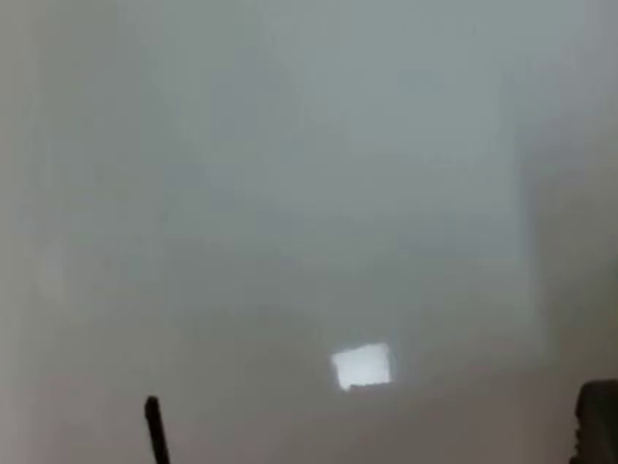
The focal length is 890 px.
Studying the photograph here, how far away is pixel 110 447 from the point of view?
12.1 centimetres

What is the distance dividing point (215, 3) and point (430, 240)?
47 millimetres

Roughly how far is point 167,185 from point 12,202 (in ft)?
0.068

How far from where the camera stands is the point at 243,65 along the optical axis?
0.128m

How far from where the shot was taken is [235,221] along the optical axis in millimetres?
127

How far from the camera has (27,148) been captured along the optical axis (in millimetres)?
120

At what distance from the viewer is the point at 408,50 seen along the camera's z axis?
0.442 ft

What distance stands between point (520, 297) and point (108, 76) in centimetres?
6.8

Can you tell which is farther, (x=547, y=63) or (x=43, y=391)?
(x=547, y=63)

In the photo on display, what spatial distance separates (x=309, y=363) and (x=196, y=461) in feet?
0.067

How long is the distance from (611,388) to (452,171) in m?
0.038

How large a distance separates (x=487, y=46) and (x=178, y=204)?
53 mm

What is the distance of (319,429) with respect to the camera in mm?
128

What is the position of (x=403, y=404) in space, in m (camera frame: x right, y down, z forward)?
(0.014, 0.025, 0.129)

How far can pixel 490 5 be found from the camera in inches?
5.46

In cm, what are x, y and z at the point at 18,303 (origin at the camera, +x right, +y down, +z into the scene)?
(-3.9, 1.0, 11.9)

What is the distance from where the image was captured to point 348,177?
13.1 cm

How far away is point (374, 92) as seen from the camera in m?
0.133

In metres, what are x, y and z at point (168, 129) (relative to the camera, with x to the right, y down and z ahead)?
(-0.020, -0.014, 0.125)
